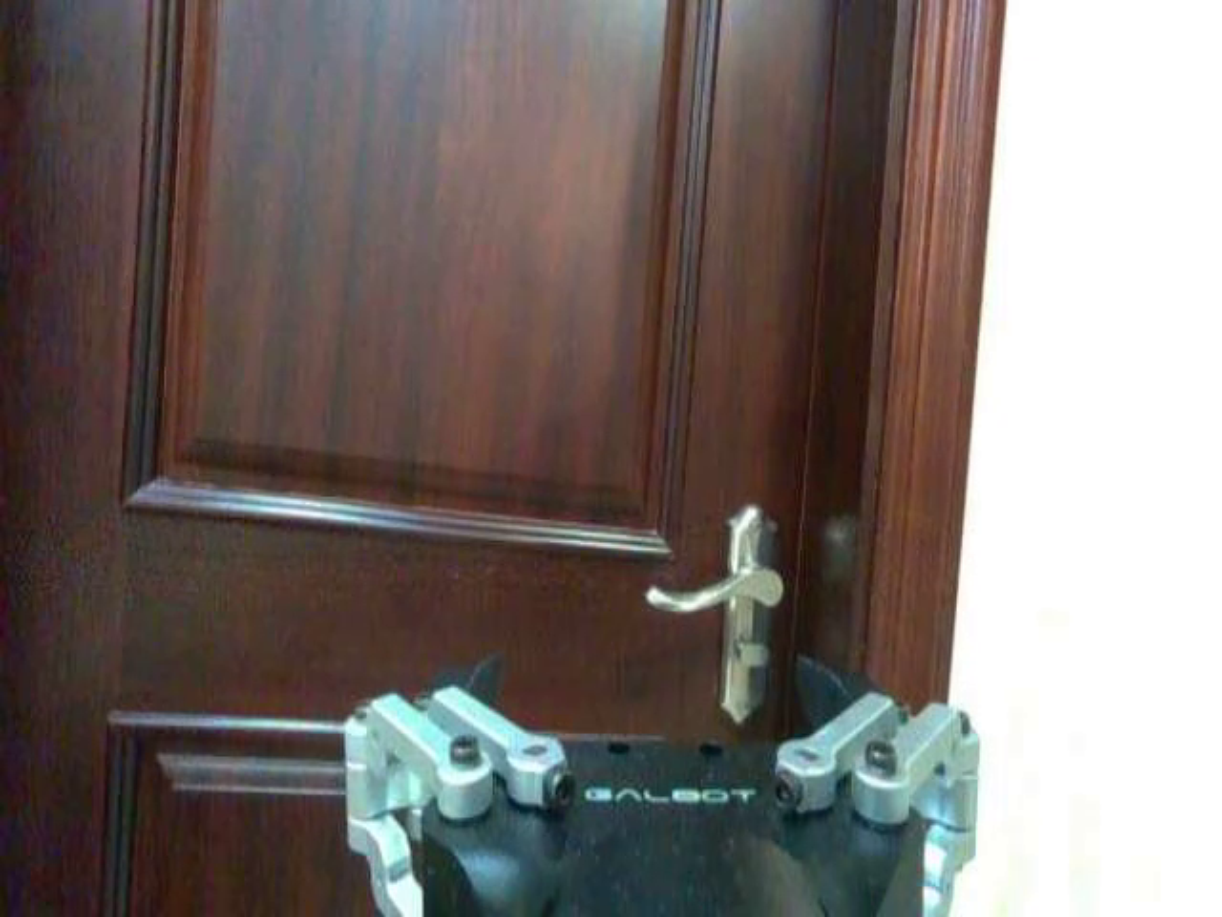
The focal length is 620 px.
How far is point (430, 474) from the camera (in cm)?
50.8
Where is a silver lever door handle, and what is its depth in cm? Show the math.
Location: (757, 583)
Endpoints: (646, 595), (781, 586)
Size in the image = √((781 − 646)² + (595 − 586)²) = 135 px
Real size ≈ 11.2 cm
Distance from the camera = focal length × real size / size in the image = 620 × 11.2 / 135 = 51.4 cm
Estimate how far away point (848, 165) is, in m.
0.52
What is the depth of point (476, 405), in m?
0.51
